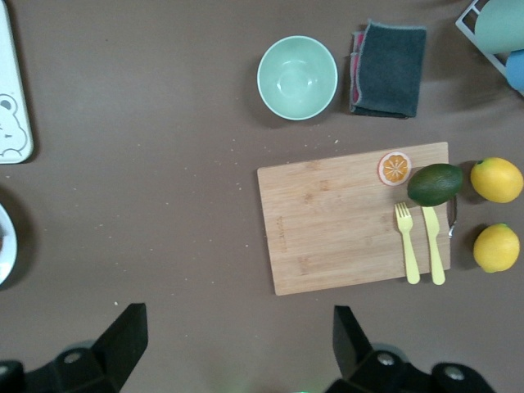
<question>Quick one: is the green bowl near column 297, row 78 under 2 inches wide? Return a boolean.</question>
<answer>false</answer>
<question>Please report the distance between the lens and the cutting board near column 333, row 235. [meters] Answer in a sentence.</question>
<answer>The distance between the lens and the cutting board near column 333, row 235 is 0.564 meters.</answer>
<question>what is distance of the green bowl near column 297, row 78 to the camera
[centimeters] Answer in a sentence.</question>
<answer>The green bowl near column 297, row 78 has a depth from the camera of 50.6 centimeters.</answer>
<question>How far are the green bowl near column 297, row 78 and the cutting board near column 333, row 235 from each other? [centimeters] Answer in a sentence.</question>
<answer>Measured point to point, the green bowl near column 297, row 78 and the cutting board near column 333, row 235 are 27.4 centimeters apart.</answer>
